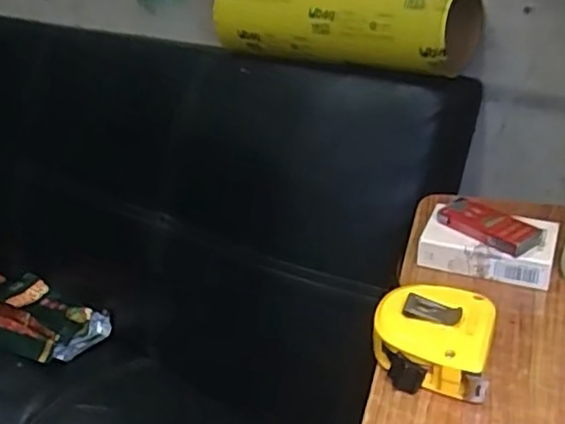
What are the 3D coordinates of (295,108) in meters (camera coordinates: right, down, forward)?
(0.017, -0.132, 0.831)

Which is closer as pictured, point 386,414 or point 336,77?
point 386,414

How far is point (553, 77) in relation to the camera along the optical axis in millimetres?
699

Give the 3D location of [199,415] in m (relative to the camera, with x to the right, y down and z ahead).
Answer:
(-0.109, 0.267, 0.852)

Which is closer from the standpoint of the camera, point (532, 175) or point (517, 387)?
point (517, 387)

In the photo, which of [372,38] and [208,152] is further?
[208,152]

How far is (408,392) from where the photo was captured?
376 millimetres

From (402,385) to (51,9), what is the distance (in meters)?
1.15

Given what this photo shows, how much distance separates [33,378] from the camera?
2.929 feet

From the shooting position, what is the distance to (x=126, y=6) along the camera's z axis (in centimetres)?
113.7

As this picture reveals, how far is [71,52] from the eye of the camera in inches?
44.12

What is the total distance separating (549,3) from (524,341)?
40.9 centimetres

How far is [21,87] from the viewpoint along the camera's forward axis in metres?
1.15

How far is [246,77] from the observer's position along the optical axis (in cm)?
87.1

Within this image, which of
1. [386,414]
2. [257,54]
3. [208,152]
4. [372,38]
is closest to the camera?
[386,414]

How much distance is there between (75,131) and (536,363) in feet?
2.85

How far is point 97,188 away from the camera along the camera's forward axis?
101.5cm

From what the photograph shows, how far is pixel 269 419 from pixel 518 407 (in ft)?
1.75

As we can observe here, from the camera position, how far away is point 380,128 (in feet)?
2.38

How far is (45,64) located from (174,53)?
29.9cm

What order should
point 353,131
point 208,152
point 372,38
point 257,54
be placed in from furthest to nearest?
point 208,152
point 257,54
point 353,131
point 372,38

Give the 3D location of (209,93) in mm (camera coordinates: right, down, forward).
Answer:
(-105, -171, 937)

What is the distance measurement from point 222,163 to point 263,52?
17.8cm
